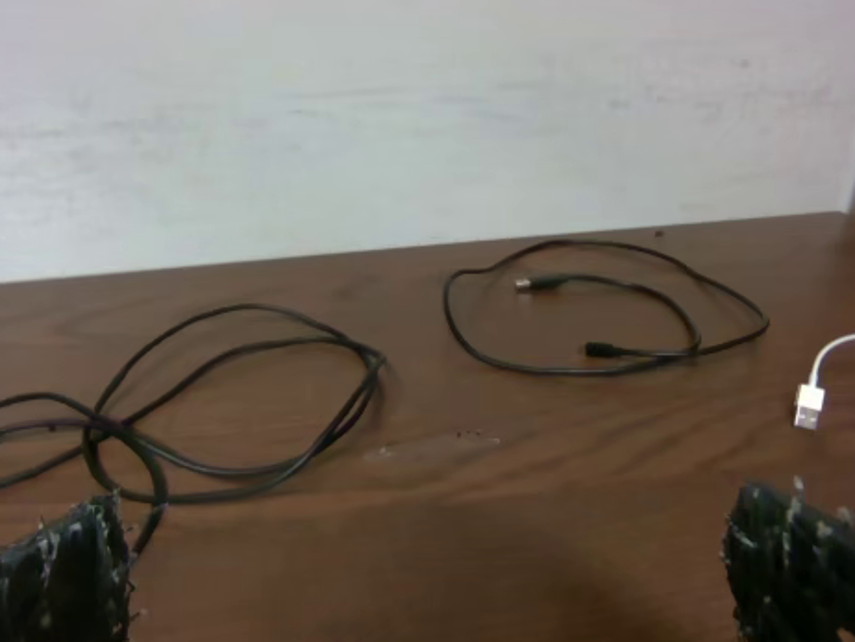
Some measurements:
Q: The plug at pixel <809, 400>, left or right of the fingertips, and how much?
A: 23.7 centimeters to the right.
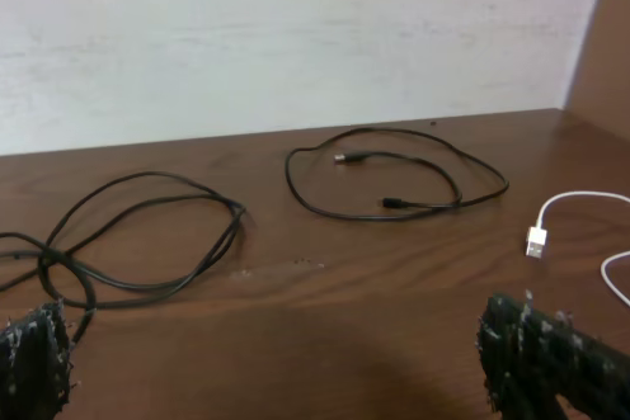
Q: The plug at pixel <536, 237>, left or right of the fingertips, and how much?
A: 23.7 centimeters to the right.
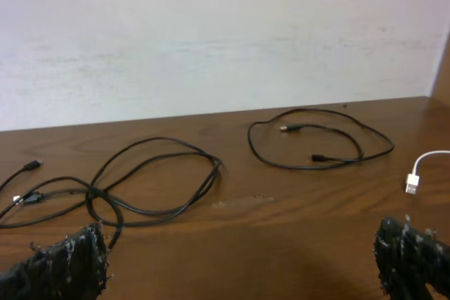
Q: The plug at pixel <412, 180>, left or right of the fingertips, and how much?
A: 23.7 centimeters to the right.
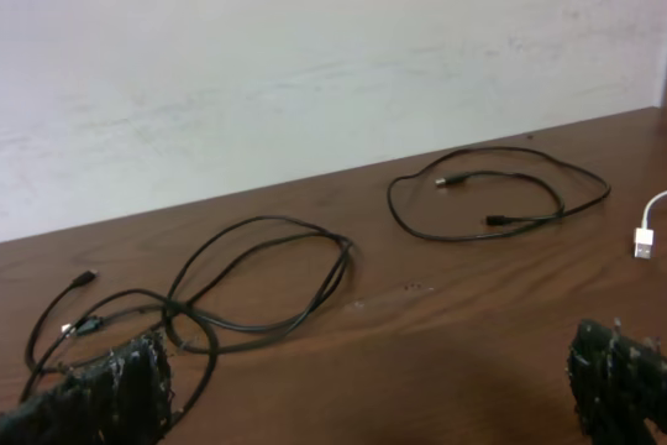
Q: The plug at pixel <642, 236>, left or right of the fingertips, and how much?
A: 24.7 centimeters to the right.
